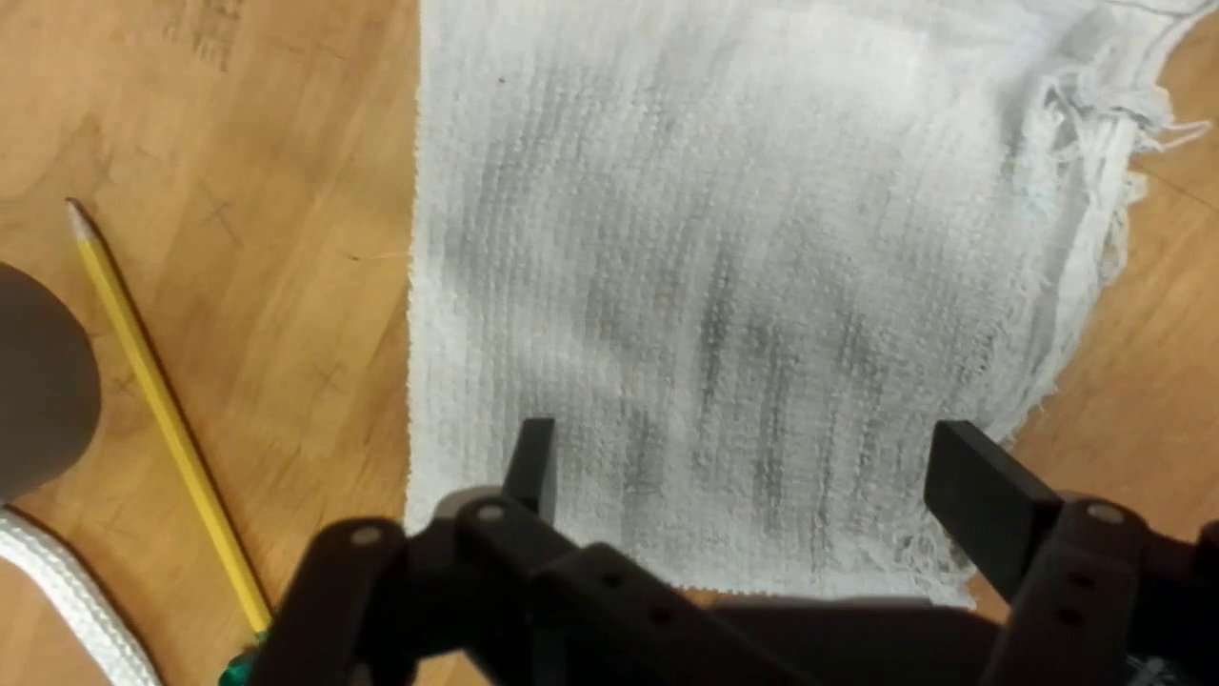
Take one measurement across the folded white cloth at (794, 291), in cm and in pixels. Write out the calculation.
True size ≈ 21.8 cm
Opposite edges: (410, 277), (1094, 303)
Size in the image = √((1094 - 410)² + (303 - 277)²) = 684 px
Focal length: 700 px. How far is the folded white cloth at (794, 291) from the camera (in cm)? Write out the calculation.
Distance from the camera = focal length × true size / size in the image = 700 × 21.8 / 684 = 22.3 cm
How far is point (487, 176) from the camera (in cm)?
22.4
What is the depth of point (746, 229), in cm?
22.2
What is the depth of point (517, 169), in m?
0.222
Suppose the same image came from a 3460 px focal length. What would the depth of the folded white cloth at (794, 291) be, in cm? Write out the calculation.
Distance from the camera = focal length × true size / size in the image = 3460 × 21.8 / 684 = 110.3 cm
